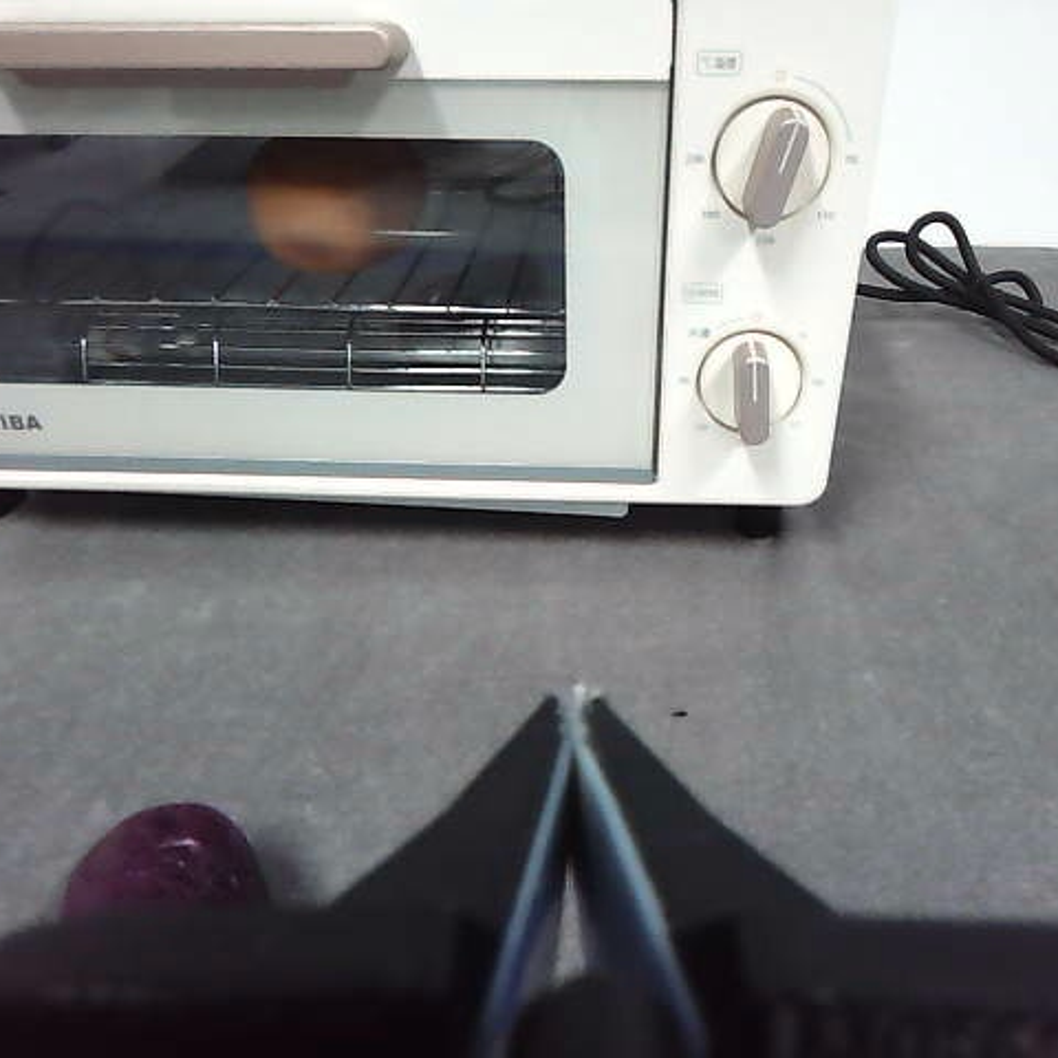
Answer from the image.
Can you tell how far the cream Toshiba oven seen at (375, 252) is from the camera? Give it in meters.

0.334

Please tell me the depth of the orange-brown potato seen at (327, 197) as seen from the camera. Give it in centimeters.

32.5

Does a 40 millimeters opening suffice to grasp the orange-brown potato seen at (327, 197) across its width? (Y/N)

N

